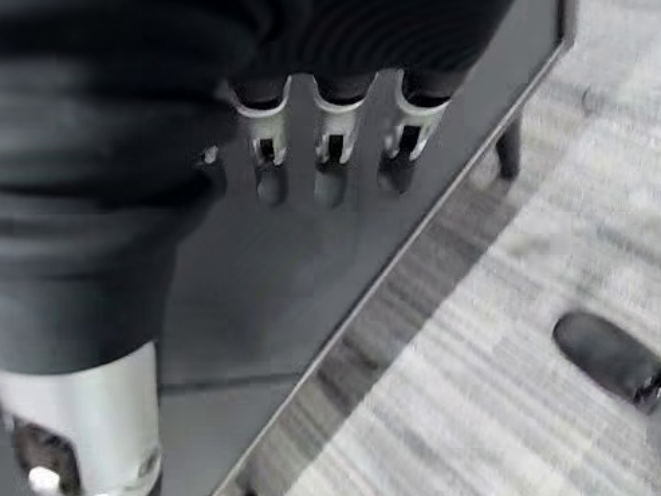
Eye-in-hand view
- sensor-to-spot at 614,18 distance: 63 cm
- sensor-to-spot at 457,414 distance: 57 cm
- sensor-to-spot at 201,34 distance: 6 cm
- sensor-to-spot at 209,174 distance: 7 cm
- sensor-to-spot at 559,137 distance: 62 cm
